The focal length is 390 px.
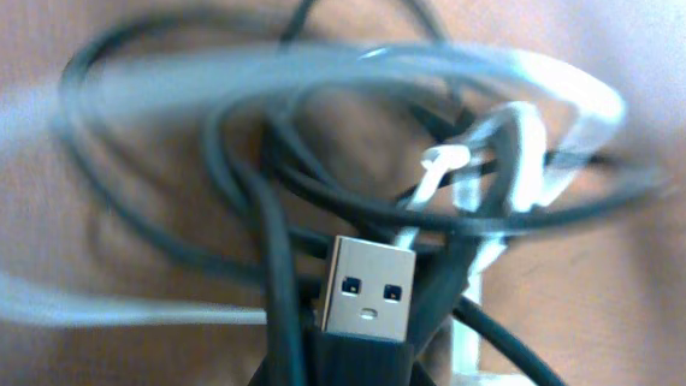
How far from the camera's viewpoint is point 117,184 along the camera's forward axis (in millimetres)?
115

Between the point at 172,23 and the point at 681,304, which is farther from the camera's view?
the point at 681,304

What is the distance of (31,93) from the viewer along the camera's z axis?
10.8 cm

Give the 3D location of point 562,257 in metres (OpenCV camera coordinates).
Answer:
(0.127, 0.038, 0.226)

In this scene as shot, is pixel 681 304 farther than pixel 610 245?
Yes

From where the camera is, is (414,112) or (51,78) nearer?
(51,78)

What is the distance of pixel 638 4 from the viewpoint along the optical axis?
14.47 inches

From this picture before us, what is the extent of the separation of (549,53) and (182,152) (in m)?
0.246

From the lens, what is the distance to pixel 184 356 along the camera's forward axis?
11.5cm

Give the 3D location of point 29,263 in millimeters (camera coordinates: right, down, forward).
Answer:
(-82, 19, 100)

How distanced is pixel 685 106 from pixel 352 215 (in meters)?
0.435

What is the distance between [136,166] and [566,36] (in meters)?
0.292

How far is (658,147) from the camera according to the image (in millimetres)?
330

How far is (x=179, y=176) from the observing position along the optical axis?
4.89 inches

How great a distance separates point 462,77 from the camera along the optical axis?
20.7 cm

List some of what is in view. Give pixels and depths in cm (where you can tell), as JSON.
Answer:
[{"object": "cables", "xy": [314, 191]}, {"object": "plug", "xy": [368, 285], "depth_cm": 7.9}]

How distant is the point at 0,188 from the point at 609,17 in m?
0.410

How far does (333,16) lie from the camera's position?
170 millimetres
